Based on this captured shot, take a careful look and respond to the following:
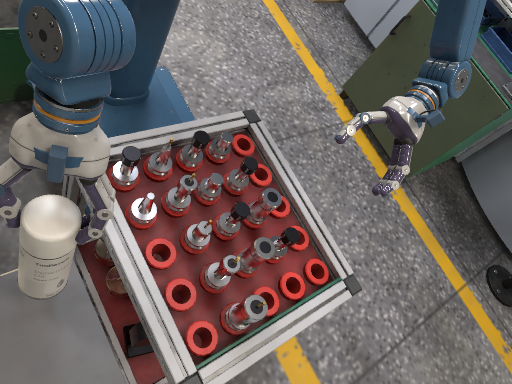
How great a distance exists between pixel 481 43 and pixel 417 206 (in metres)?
0.887

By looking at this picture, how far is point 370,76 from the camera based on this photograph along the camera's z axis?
7.345ft

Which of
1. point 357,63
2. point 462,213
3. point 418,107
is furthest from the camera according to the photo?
point 357,63

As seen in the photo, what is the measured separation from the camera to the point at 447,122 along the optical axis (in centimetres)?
198.2

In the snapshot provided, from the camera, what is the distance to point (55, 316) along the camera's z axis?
638 mm

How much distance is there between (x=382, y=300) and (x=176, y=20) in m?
1.757

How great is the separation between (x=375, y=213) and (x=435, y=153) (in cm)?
42.8

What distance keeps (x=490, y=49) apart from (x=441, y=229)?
968mm

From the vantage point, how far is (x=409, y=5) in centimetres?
253.7

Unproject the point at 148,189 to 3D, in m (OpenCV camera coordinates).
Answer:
(-0.215, -0.005, 0.811)

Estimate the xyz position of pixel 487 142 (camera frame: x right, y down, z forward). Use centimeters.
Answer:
(138.0, -29.5, 241.9)

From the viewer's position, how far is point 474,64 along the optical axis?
1821 millimetres

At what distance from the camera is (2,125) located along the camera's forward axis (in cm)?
148.5

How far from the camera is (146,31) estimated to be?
1.166m

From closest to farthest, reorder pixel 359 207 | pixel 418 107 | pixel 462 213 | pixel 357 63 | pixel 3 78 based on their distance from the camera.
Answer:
pixel 418 107 → pixel 3 78 → pixel 359 207 → pixel 462 213 → pixel 357 63

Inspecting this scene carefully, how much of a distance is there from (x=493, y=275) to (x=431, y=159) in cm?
78.9

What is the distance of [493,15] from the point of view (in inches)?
84.05

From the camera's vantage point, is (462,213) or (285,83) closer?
(285,83)

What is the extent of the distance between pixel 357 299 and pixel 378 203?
588 mm

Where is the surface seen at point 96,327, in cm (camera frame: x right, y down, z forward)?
(-25.8, 21.9, 65.6)

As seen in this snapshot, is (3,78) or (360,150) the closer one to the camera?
(3,78)

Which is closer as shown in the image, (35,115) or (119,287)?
(35,115)

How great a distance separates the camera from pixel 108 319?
1.058 meters
